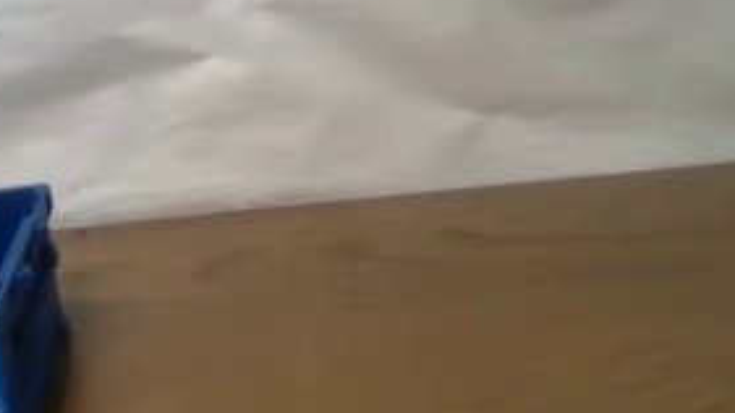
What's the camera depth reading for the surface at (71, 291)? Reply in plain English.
Maybe 51.8 centimetres.
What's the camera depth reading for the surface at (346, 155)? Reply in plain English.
Maybe 62.1 centimetres.
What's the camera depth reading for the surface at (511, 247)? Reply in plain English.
Maybe 56.7 centimetres.
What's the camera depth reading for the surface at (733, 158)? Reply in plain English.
Maybe 68.6 centimetres.
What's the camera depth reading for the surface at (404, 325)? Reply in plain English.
Maybe 47.8 centimetres.
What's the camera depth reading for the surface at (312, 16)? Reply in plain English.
Maybe 57.7 centimetres.
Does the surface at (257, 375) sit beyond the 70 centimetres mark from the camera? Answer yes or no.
no
